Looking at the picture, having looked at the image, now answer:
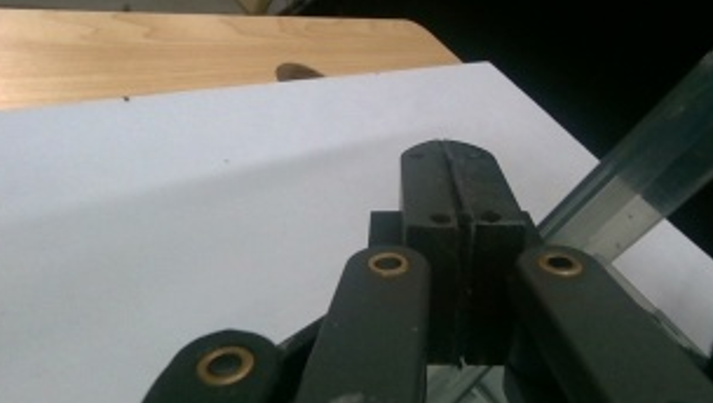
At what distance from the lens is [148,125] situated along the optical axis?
24.6cm

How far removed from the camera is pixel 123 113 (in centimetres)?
24.4

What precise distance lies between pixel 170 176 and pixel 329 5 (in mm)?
1282

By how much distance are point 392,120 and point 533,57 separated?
0.720m

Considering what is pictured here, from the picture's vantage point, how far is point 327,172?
0.284 m

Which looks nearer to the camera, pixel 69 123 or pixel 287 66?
pixel 69 123

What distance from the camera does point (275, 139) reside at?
11.13 inches

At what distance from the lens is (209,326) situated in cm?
19.1

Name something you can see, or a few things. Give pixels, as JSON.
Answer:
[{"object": "lid", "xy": [702, 118]}]

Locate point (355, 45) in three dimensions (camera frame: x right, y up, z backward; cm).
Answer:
(-0.1, 14.2, -45.9)

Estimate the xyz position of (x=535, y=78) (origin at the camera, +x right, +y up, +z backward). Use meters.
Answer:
(0.350, 0.240, -0.960)

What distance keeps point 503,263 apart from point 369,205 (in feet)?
0.657

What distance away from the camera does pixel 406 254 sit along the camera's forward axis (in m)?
0.079

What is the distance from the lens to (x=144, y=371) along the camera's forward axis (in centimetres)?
17.1

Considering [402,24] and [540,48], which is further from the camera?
[540,48]

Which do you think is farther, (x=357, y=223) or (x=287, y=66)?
(x=287, y=66)

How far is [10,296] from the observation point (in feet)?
0.553

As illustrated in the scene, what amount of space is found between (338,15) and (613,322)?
4.651ft
